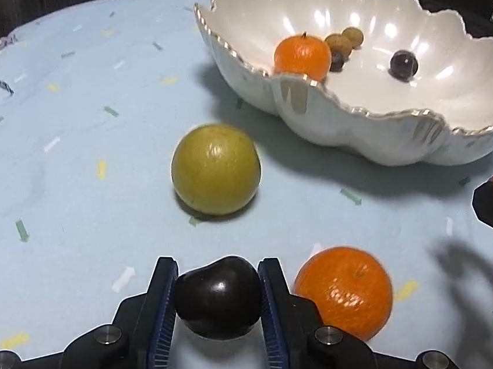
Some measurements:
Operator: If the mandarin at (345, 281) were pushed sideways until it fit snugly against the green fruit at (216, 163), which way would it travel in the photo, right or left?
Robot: left
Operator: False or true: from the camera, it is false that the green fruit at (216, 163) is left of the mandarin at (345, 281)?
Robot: false
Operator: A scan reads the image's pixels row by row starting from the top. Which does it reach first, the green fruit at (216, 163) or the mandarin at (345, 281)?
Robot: the green fruit
